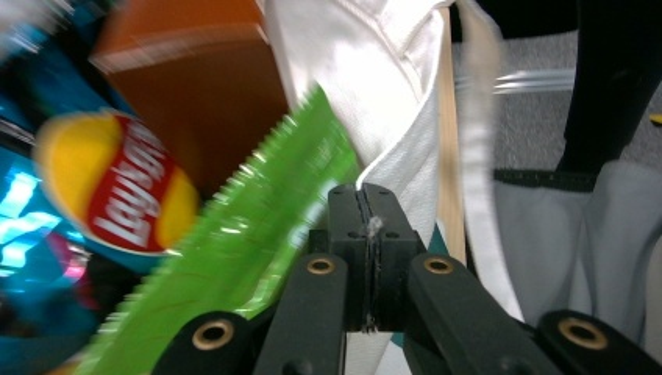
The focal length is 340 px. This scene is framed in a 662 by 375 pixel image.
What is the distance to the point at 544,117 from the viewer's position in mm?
860

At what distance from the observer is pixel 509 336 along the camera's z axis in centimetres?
5.1

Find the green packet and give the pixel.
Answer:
[234, 258]

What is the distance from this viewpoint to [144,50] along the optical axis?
0.116 m
